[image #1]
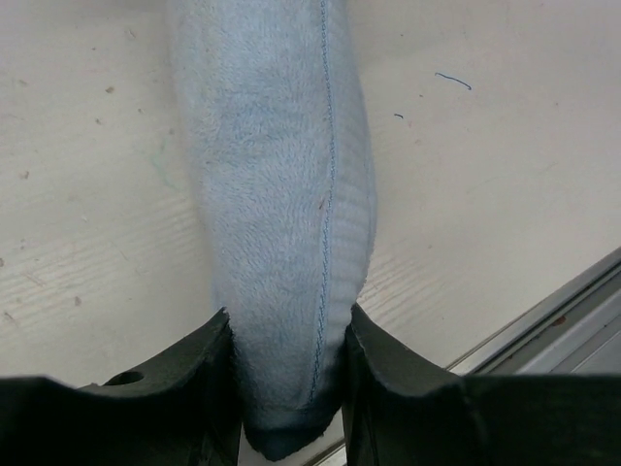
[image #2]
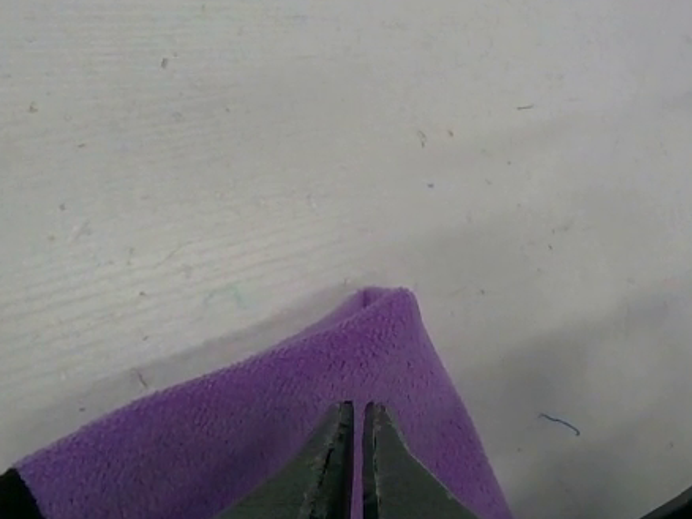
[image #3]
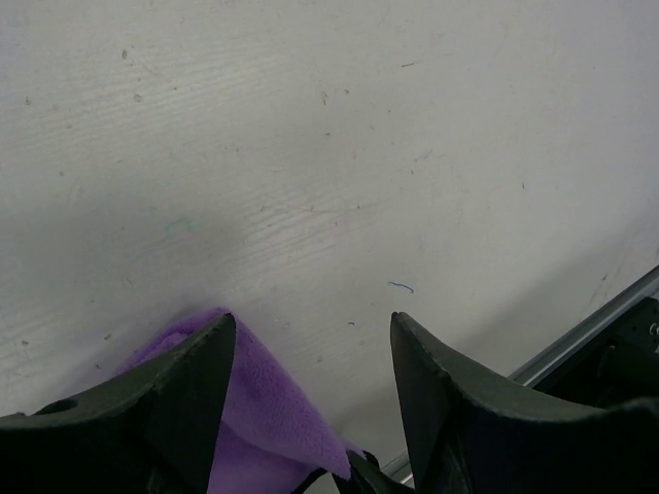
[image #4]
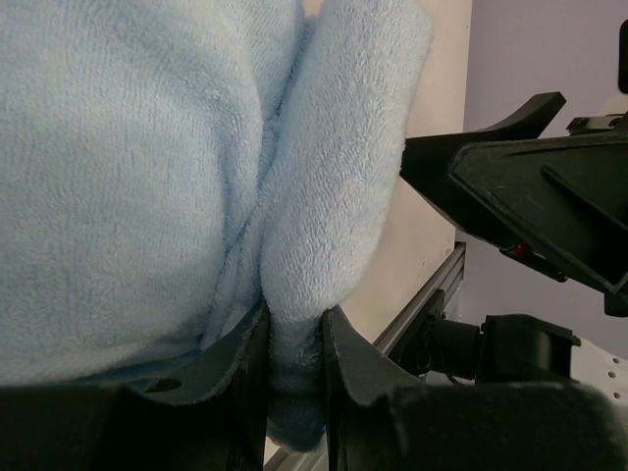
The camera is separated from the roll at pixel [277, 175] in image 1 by 4 in.
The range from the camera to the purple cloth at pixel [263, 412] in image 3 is 8 in.
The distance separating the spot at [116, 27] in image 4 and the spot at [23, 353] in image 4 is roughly 3 in.
